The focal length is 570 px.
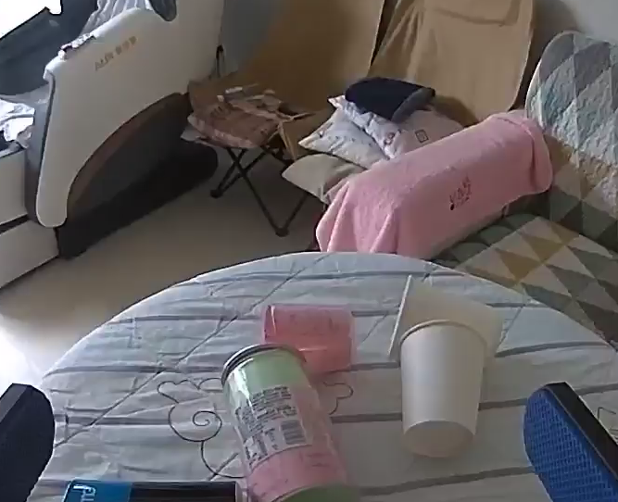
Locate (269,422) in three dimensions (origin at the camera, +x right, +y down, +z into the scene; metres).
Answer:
(-0.025, 0.112, 0.362)

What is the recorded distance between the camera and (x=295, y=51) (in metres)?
2.077

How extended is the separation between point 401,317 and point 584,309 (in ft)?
2.574

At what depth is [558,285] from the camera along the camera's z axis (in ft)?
3.685

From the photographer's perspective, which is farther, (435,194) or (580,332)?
(435,194)

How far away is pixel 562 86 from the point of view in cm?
128.8

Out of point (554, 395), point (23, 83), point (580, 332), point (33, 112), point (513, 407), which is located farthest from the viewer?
point (23, 83)

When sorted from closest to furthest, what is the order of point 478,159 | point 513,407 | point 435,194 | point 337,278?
point 513,407, point 337,278, point 435,194, point 478,159

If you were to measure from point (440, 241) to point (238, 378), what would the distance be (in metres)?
0.831

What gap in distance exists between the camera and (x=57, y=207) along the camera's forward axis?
5.563 ft

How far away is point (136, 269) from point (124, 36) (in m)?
0.766

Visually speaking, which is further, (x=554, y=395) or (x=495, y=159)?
(x=495, y=159)

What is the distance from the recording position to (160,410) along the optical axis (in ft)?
1.449

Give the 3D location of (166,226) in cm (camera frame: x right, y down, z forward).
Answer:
(-52.1, -8.8, 204.5)

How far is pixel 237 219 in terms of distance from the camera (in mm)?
2090

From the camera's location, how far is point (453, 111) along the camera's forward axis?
5.370 ft

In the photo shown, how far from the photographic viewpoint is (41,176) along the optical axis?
158.1cm

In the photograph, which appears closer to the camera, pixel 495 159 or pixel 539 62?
pixel 495 159

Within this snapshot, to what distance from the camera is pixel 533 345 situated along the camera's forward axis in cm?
50.2

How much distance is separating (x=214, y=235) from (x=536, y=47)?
123.2cm

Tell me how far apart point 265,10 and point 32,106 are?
3.741ft

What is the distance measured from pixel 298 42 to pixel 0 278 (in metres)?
1.373

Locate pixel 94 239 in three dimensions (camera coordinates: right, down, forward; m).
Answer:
(-0.754, -0.036, 1.910)
